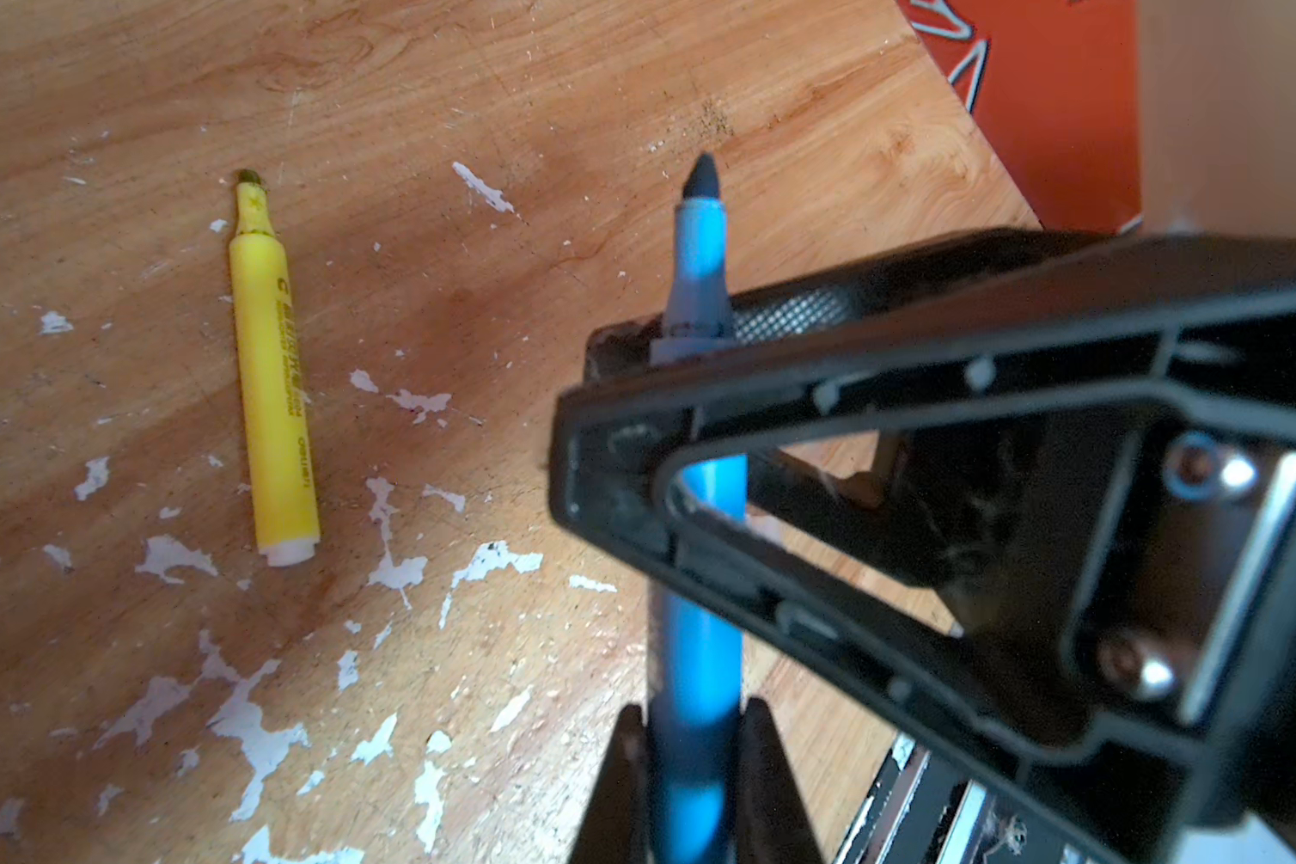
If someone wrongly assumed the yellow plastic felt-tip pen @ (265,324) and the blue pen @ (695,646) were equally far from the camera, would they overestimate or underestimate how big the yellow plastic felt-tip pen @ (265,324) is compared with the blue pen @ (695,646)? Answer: Underestimate.
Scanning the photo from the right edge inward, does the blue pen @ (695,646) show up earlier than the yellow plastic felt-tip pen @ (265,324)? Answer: Yes.
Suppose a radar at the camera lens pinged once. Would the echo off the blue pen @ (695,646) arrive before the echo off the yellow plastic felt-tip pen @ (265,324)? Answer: Yes.
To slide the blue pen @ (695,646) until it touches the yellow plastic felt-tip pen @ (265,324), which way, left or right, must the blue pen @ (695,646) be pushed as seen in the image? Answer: Left.
